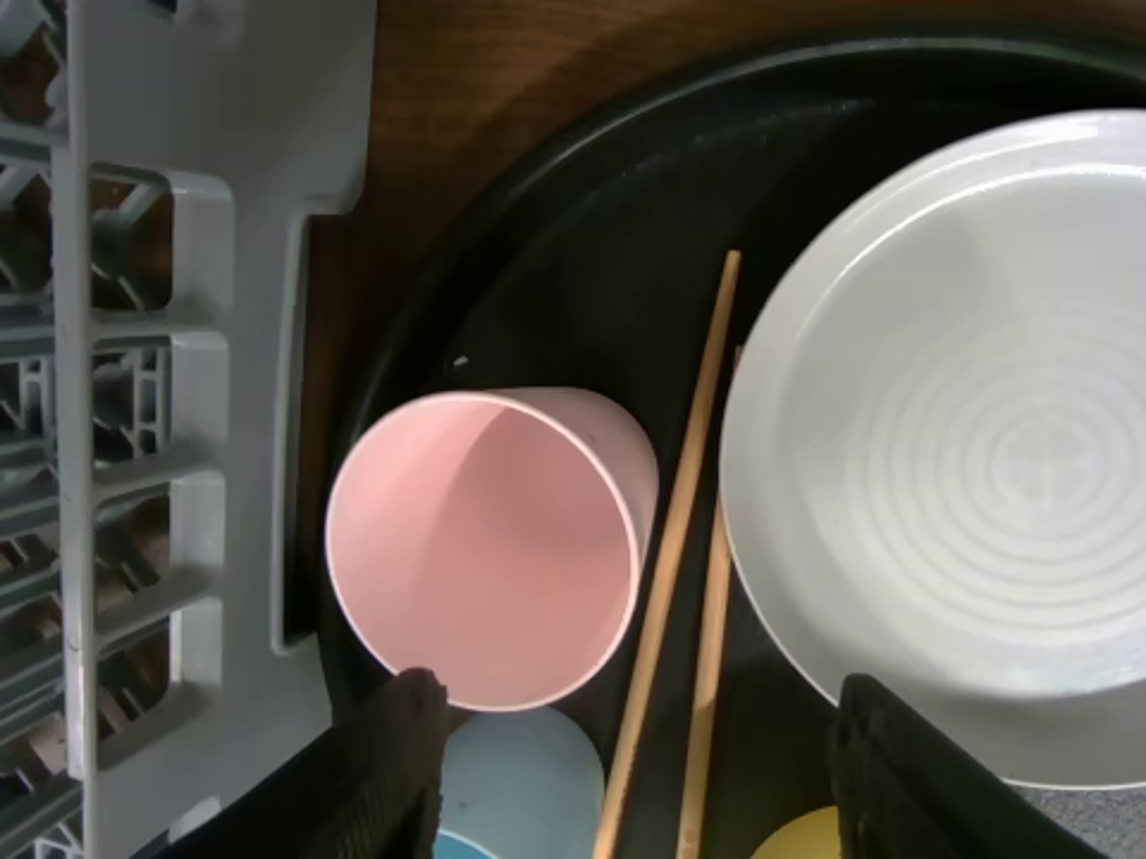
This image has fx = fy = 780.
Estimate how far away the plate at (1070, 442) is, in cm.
21.6
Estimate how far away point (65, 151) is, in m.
0.165
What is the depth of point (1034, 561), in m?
0.231
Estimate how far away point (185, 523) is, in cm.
22.1
